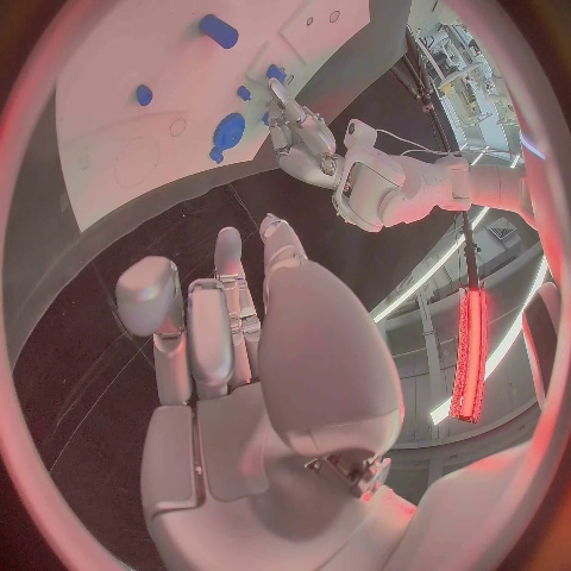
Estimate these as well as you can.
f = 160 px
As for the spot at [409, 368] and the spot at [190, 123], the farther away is the spot at [409, 368].
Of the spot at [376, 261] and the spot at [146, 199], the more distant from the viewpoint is the spot at [376, 261].
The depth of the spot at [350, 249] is 102.8 centimeters.
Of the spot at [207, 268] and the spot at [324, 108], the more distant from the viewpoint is the spot at [207, 268].
